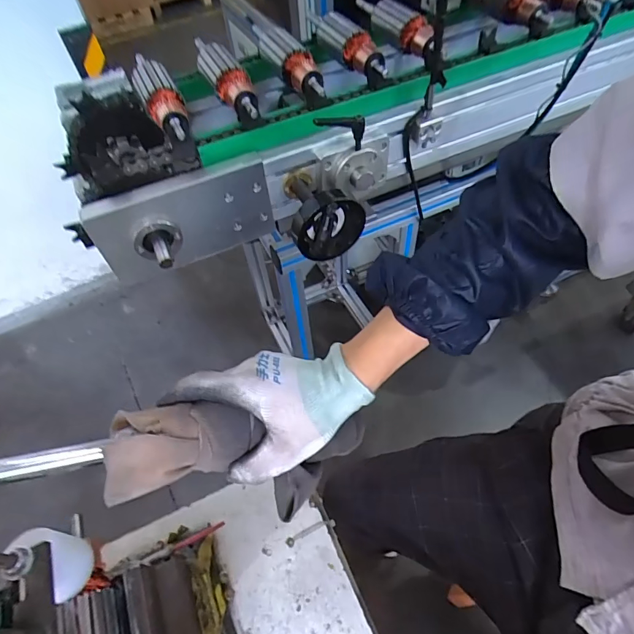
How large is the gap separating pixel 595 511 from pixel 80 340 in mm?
1567

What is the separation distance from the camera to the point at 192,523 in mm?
504

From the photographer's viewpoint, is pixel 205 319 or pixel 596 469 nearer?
pixel 596 469

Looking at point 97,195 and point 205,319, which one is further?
point 205,319

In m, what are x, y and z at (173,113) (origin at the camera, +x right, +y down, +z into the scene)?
(-0.176, -0.250, 0.509)

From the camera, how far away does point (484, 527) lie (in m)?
0.51

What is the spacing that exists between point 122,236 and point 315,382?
1.127 feet

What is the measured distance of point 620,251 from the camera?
10.63 inches

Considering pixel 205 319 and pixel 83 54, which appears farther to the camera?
pixel 205 319

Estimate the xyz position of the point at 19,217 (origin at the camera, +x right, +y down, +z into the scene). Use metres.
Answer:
(-1.012, -0.337, 1.414)

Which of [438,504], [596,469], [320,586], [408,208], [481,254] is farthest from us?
[408,208]

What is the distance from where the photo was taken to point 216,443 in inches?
12.60

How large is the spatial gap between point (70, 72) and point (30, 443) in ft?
3.58

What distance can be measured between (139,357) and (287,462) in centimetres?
121.2

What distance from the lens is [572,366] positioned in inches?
56.28

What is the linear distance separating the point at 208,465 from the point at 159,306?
129.3 cm

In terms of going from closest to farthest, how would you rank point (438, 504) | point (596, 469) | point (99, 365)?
point (596, 469)
point (438, 504)
point (99, 365)

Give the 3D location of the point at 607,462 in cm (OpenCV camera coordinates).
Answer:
(27.7, 13.9, 39.6)

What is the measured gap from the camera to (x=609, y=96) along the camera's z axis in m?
0.26

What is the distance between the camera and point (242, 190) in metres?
0.54

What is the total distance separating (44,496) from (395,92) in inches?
55.25

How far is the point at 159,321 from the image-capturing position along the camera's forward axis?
1.49 m

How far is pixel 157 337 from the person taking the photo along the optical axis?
1.44m
